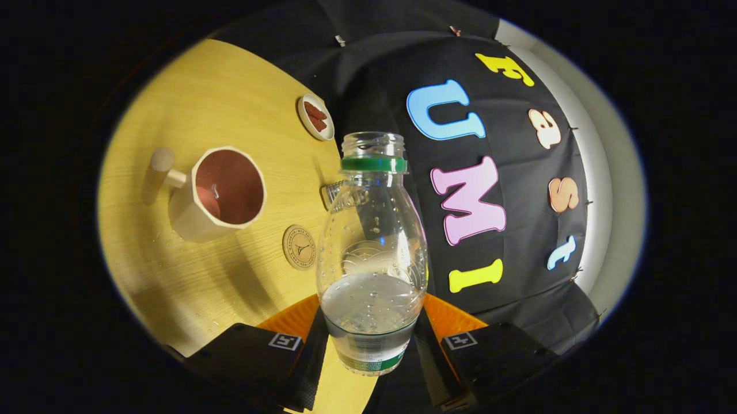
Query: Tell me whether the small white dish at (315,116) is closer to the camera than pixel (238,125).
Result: no
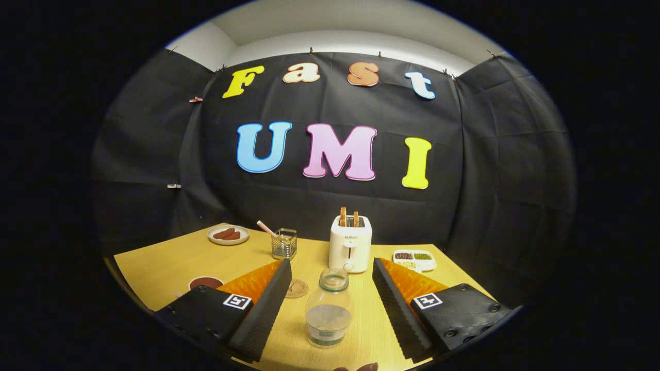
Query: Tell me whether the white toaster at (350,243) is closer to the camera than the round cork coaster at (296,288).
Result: no
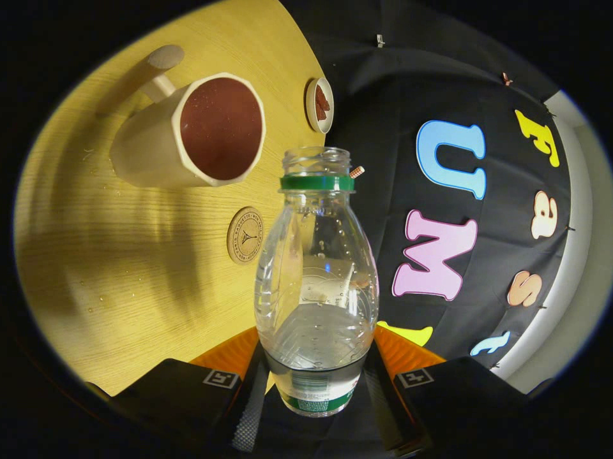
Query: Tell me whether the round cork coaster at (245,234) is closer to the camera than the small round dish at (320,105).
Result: yes
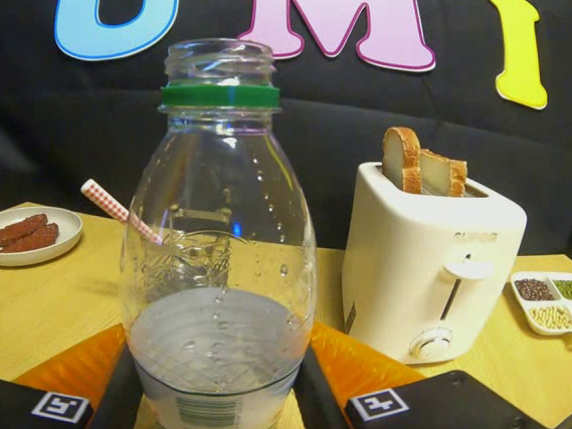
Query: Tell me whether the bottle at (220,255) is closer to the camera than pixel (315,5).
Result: yes
